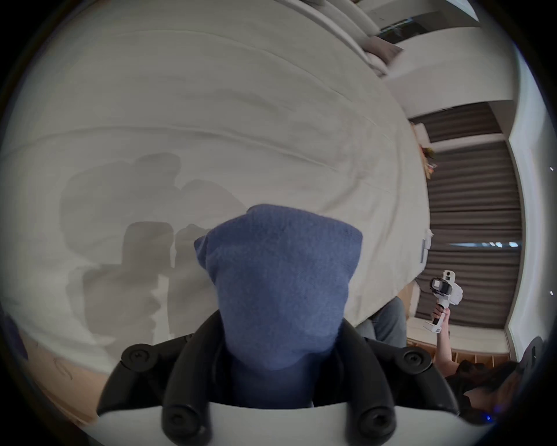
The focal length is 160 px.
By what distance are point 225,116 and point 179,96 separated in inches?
2.47

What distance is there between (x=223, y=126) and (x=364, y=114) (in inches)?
15.54

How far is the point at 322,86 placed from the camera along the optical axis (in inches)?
9.93

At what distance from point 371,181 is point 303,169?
0.208 meters

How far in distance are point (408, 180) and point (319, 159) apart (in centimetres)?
58.5

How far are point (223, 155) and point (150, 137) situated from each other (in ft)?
0.269

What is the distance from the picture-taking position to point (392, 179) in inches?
16.10

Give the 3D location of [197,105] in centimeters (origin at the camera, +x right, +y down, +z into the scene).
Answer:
(-9.0, -13.2, 13.8)

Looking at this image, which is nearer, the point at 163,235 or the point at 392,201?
the point at 163,235

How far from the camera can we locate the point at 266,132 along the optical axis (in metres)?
0.183

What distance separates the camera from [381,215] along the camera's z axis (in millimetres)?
351

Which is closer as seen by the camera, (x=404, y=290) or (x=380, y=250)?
(x=380, y=250)

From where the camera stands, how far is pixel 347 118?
29.0cm

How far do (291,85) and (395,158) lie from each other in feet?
1.523

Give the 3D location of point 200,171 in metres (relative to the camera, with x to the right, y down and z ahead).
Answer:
(-0.077, -0.051, 0.145)

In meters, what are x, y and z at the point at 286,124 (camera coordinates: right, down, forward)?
(0.010, -0.137, 0.200)

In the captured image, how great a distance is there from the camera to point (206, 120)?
0.478ft

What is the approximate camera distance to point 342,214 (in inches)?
10.20

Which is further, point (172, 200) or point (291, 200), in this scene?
point (291, 200)

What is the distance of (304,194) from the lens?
21.4 cm

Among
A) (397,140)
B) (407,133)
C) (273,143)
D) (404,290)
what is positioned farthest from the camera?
(404,290)

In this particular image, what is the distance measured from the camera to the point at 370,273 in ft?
1.071

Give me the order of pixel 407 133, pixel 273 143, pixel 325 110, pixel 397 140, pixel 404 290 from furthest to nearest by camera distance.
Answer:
pixel 404 290
pixel 407 133
pixel 397 140
pixel 325 110
pixel 273 143
